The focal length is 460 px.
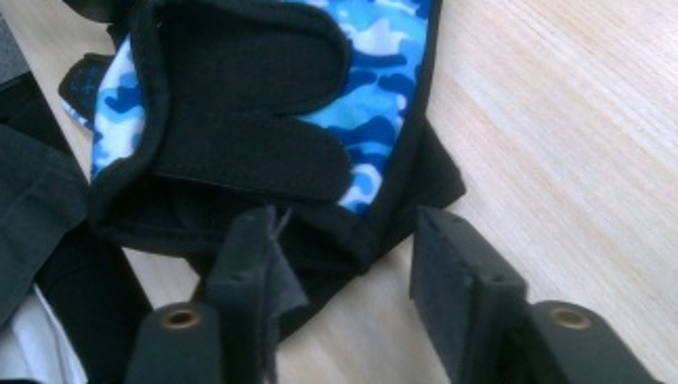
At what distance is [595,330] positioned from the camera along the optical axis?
0.067m

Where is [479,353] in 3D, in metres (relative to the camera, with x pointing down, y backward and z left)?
(0.026, -0.073, -0.022)

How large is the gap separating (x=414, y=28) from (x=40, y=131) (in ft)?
0.712

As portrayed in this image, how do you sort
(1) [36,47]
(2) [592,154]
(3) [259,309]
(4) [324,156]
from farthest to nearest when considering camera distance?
(1) [36,47]
(2) [592,154]
(4) [324,156]
(3) [259,309]

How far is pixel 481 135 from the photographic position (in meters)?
0.136

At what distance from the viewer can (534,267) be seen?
0.120 metres

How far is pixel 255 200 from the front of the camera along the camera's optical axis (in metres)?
0.088

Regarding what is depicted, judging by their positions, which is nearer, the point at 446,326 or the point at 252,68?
the point at 446,326

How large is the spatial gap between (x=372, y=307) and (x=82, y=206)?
0.172 m

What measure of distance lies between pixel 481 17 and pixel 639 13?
4.7 centimetres

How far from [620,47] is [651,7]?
1.9 cm

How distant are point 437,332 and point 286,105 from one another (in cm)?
6.4

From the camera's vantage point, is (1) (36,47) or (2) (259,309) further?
(1) (36,47)

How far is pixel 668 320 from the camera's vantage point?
11.3 centimetres

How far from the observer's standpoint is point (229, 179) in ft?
0.280

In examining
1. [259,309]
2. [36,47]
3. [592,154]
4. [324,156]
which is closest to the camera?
[259,309]

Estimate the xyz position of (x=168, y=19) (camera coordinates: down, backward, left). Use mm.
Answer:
(-45, -117, 44)

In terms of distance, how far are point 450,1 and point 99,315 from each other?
0.194 meters

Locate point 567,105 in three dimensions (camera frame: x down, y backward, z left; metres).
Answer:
(-0.025, -0.138, -0.066)

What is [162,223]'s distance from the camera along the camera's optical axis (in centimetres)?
8.9

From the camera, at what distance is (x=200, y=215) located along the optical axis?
88mm

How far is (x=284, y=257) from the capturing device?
0.087 meters

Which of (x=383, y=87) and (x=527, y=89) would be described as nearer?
(x=383, y=87)
